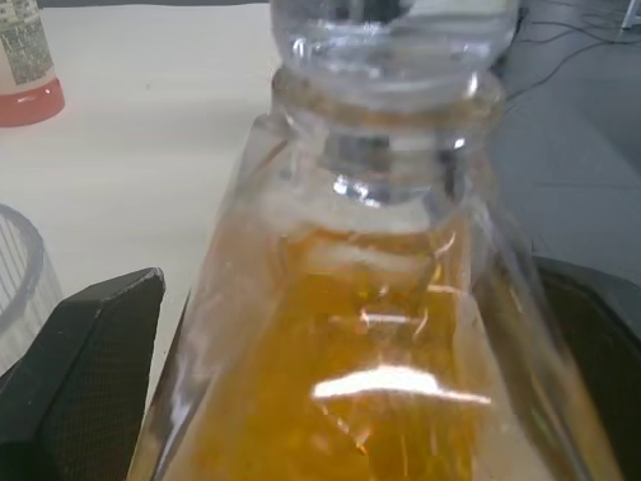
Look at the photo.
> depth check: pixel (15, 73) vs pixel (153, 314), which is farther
pixel (15, 73)
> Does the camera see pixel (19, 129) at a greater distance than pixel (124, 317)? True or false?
true
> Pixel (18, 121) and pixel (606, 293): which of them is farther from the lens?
pixel (18, 121)
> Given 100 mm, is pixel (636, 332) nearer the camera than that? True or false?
true
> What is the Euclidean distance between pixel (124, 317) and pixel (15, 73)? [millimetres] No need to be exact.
335 mm
